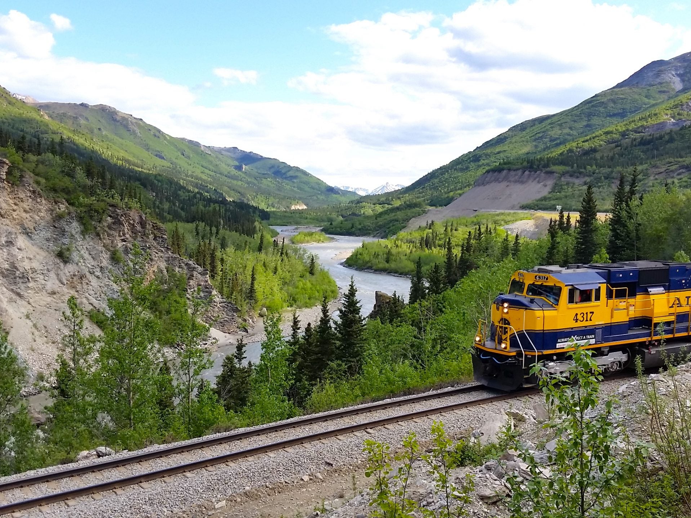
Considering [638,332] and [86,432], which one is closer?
[638,332]

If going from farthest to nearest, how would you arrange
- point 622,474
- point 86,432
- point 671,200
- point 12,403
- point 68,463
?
point 671,200 > point 12,403 > point 86,432 > point 68,463 > point 622,474

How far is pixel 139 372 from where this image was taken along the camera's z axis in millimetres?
27980

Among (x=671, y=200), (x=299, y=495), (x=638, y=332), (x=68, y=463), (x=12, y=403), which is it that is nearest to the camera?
(x=299, y=495)

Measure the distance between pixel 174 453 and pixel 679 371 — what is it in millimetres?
14132

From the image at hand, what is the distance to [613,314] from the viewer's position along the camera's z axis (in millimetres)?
17630

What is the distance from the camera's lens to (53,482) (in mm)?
11884

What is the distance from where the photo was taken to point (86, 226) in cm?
6812

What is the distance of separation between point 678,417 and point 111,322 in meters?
22.8

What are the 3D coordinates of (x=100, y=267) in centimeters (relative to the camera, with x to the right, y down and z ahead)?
(-3153, 116, 6827)

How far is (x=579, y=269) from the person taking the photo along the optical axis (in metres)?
17.9

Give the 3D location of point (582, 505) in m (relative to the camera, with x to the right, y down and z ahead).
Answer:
(2.37, 2.46, 4.98)

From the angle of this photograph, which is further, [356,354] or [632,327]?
[356,354]

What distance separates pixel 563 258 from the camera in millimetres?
56771

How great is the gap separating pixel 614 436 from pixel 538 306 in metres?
12.6

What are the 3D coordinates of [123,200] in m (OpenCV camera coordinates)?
(-34.37, -9.01, 81.71)

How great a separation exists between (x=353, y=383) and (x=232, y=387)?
44.0ft

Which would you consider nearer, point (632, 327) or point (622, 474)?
point (622, 474)

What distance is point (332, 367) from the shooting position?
3746cm

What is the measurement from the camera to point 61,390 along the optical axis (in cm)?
3664

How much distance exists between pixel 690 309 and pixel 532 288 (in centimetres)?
682

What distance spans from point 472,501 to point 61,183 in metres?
72.9

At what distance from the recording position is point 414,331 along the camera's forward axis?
39.5 meters
